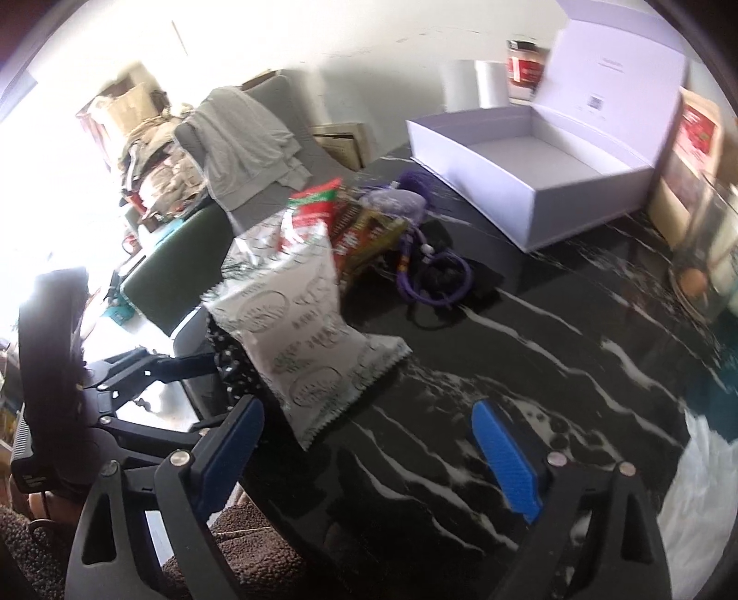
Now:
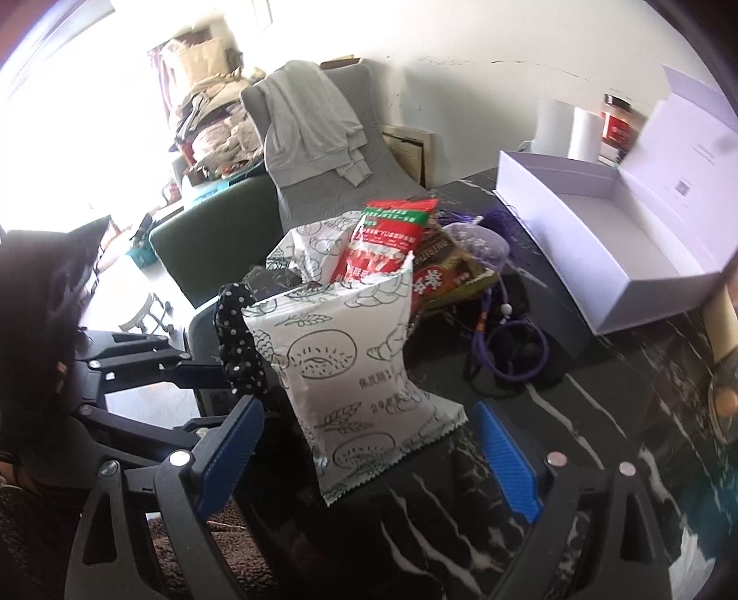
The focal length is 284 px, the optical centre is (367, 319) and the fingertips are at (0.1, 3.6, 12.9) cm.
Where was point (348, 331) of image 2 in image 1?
[278, 290]
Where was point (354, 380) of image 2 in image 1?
[289, 325]
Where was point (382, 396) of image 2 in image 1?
[313, 332]
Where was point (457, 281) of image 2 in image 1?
[372, 236]
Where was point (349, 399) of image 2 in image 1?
[288, 341]
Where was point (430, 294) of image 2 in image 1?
[351, 252]
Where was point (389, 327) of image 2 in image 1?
[307, 279]
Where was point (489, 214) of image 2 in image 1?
[405, 177]
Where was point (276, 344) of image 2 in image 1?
[229, 314]
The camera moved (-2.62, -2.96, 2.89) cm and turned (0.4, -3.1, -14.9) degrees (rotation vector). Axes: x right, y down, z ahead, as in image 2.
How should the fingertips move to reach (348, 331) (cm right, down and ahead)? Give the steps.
Match in image 1: (278, 290)
Lens distortion: small
Without the rotation = (278, 290) rotated by (-0.4, 3.1, 14.9) degrees = (304, 273)
Shift in y = 273 - 331 = -58 px
Pixels from centre = 273 - 319 = -46 px
Depth = (focal length * move down - pixels from centre * move ahead) / shift = (284 * (-2.96) - (-46) * 2.89) / (-58) = (-840.64 - (-132.94)) / (-58) = -707.7 / (-58) = 12.2 cm
Right of the camera = (x - centre x) * depth / focal length = (348 - 367) * 12.2 / 284 = -0.8 cm
Down from the camera = (y - centre y) * depth / focal length = (331 - 319) * 12.2 / 284 = 0.5 cm
From the fingertips = (right, down, depth) - fingertips = (-0.8, 0.5, 12.2) - (0.1, 3.6, 12.9) = (-0.9, -3.1, -0.7) cm
Is that point where the fingertips would close? no
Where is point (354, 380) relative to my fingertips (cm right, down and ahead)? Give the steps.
Match in image 1: (289, 325)
Lens distortion: small
Without the rotation = (289, 325) rotated by (-0.4, 3.1, 14.9) degrees = (306, 309)
Shift in y = 309 - 380 = -71 px
Pixels from centre = 309 - 319 = -10 px
Depth = (focal length * move down - pixels from centre * move ahead) / shift = (284 * (-2.96) - (-10) * 2.89) / (-71) = (-840.64 - (-28.9)) / (-71) = -811.74 / (-71) = 11.4 cm
Right of the camera = (x - centre x) * depth / focal length = (354 - 367) * 11.4 / 284 = -0.5 cm
Down from the camera = (y - centre y) * depth / focal length = (380 - 319) * 11.4 / 284 = 2.4 cm
From the fingertips = (right, down, depth) - fingertips = (-0.5, 2.4, 11.4) - (0.1, 3.6, 12.9) = (-0.6, -1.2, -1.5) cm
Is that point where the fingertips would close? maybe
